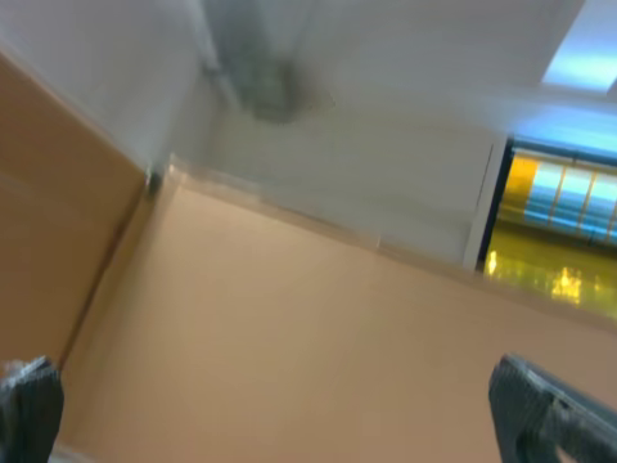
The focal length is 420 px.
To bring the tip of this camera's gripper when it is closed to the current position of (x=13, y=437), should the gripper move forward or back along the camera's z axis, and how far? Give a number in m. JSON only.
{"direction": "back", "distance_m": 0.020}

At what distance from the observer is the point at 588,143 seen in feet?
8.493

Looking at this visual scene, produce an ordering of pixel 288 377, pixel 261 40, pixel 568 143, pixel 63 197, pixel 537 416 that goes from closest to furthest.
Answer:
1. pixel 537 416
2. pixel 63 197
3. pixel 288 377
4. pixel 261 40
5. pixel 568 143

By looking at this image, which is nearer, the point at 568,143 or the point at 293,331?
the point at 293,331

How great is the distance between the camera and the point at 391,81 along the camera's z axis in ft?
8.518

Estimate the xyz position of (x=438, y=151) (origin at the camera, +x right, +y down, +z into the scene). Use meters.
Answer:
(0.851, -0.528, 2.807)

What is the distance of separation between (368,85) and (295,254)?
81.65 inches

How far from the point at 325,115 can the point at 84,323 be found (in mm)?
2466

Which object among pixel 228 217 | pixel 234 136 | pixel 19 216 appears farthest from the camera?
pixel 234 136

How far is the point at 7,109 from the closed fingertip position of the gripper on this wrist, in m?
0.672

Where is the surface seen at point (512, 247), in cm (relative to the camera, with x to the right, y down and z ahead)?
(126.6, 10.1, 269.0)

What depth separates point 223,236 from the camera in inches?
36.07

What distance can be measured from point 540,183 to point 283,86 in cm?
175.9

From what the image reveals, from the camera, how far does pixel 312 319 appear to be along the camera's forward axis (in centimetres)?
85.8

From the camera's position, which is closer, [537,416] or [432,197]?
[537,416]

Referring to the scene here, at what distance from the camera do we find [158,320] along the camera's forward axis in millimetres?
866

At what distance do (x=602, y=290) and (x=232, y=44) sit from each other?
2.631m

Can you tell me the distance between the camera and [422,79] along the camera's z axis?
252.9 cm

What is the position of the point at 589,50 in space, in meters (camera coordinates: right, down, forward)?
(1.220, -0.788, 1.895)

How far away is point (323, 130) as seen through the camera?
2968 mm

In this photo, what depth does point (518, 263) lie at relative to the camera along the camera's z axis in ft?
8.741

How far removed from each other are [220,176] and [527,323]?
248.4cm

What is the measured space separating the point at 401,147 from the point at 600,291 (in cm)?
146.0

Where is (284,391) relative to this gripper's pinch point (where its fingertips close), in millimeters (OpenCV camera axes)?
(-40, 280, 720)

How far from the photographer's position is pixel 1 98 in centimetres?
55.8

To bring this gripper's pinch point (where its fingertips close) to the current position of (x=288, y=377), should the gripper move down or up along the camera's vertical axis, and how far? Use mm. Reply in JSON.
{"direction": "down", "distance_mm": 255}
